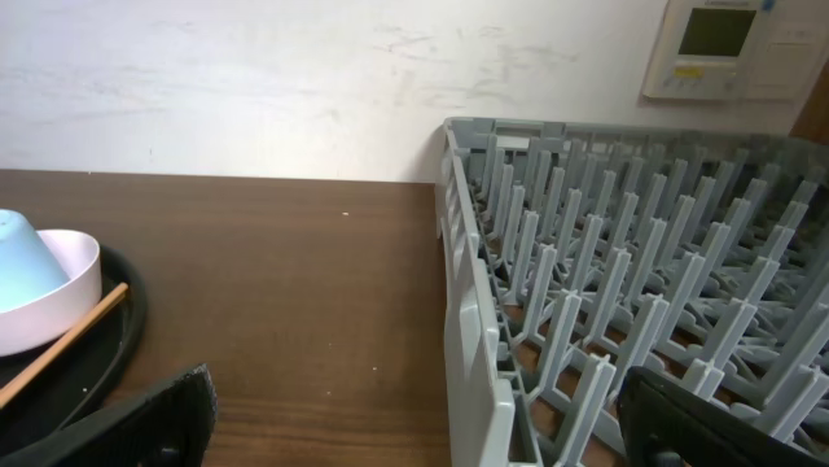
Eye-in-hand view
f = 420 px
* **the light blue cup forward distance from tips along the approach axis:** 19.0 centimetres
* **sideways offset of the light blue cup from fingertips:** left by 27.7 centimetres
